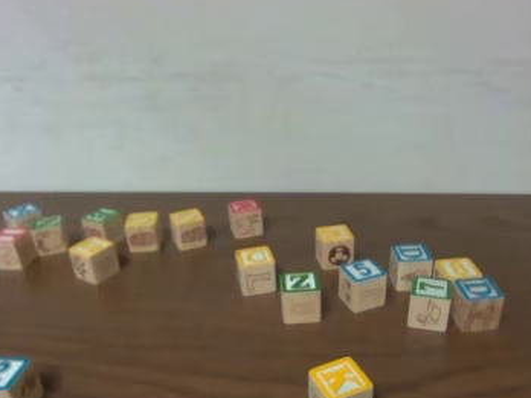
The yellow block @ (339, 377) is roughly 2.9 centimetres across.
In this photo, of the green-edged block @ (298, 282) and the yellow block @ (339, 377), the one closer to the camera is the yellow block.
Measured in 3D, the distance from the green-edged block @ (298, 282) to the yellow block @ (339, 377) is 10.8 centimetres.
